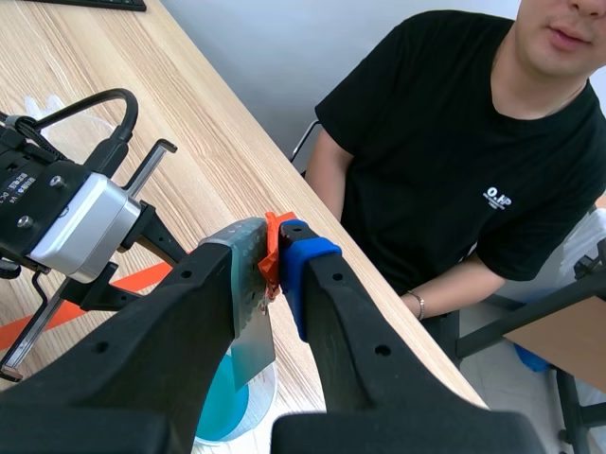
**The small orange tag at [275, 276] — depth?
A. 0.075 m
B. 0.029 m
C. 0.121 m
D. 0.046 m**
C.

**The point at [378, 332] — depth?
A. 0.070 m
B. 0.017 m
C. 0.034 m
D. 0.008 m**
A.

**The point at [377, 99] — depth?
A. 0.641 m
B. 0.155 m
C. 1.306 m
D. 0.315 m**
A.

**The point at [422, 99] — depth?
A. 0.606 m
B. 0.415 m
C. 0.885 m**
A.

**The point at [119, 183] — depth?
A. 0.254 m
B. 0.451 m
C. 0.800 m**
B.

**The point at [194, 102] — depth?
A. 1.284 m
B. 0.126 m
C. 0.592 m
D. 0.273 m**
C.

